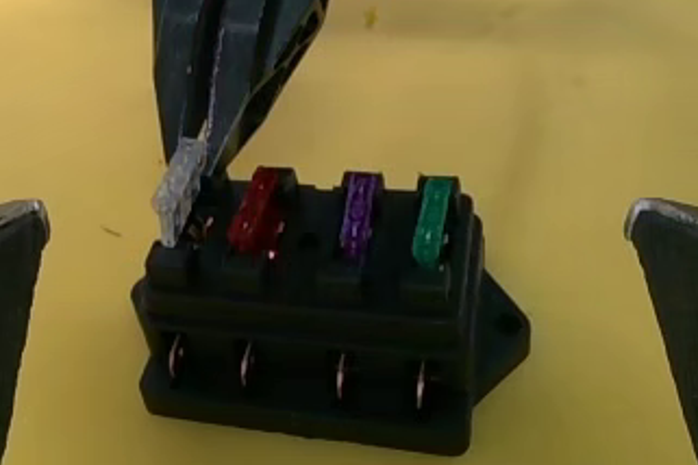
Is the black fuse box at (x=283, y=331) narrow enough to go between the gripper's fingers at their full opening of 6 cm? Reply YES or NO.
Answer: YES
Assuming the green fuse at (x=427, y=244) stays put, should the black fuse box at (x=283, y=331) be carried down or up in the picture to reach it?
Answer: Up
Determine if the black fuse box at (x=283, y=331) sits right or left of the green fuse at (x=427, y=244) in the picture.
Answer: Left
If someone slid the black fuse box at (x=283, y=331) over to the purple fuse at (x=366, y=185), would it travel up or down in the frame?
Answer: Up
